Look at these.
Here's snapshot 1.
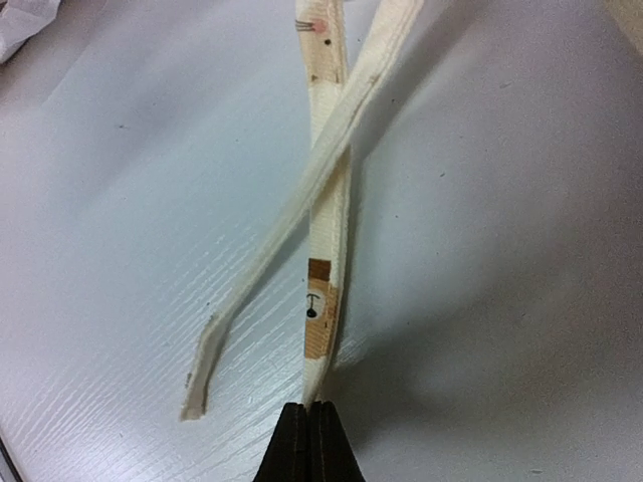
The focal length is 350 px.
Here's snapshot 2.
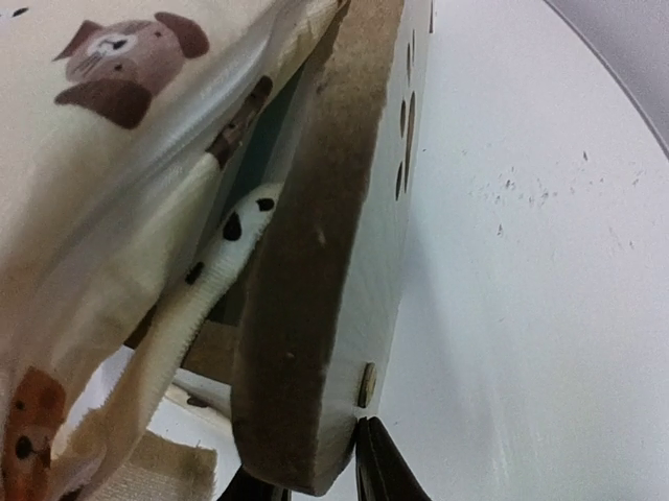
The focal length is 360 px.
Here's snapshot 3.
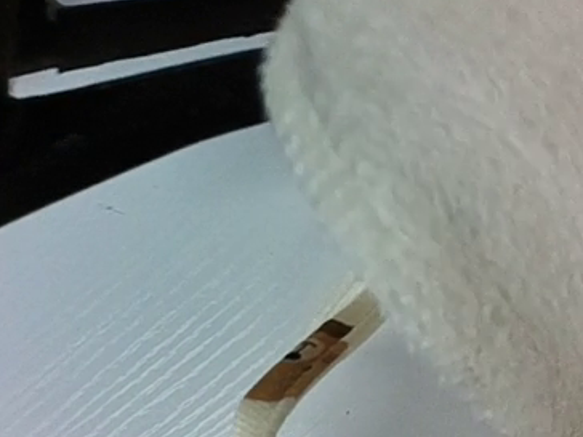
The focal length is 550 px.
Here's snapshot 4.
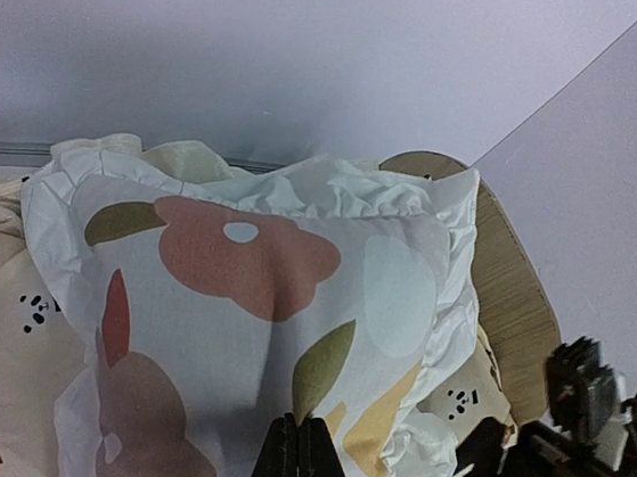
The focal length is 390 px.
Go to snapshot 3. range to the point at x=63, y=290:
0.187 m
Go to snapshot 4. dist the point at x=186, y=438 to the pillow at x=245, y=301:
0.051 m
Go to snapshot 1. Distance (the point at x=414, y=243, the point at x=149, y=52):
0.147 m
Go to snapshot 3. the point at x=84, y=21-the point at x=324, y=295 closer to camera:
the point at x=84, y=21
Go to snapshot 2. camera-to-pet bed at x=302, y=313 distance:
0.052 m
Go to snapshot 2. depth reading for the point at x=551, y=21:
0.270 m
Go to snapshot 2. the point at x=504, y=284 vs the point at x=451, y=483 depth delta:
0.036 m
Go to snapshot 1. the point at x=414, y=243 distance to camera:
0.100 m
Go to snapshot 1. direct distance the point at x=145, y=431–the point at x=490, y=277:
0.138 m
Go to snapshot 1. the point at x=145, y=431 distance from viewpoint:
0.112 m
